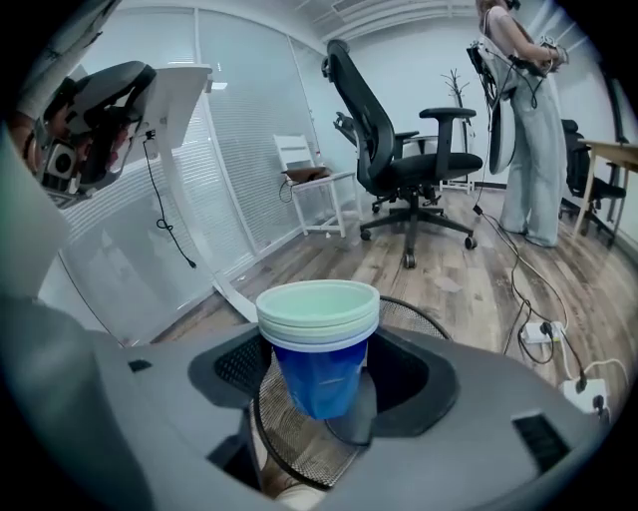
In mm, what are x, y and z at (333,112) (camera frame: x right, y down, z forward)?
(165, -1817, 1555)

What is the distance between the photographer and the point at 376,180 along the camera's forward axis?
60.4cm

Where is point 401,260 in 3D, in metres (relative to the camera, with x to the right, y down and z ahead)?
(0.385, 0.047, 0.671)

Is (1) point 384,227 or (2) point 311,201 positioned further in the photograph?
(2) point 311,201

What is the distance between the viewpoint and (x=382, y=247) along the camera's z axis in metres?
0.821

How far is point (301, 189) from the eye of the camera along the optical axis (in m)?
1.046

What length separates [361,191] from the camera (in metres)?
2.138

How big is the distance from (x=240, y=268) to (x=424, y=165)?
1157 mm

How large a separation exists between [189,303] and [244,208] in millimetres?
699

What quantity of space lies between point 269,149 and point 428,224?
1309 millimetres

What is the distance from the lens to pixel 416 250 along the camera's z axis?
0.715 meters

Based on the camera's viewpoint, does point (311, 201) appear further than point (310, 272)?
Yes

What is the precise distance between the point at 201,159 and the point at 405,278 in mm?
1243

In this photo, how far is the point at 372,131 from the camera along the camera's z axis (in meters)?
0.552

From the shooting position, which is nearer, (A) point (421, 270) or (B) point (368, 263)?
(A) point (421, 270)

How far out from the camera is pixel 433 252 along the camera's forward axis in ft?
2.166

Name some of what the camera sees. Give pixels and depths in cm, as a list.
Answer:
- paper cups (319, 334): 5.6 cm

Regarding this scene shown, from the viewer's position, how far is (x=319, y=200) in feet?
5.154
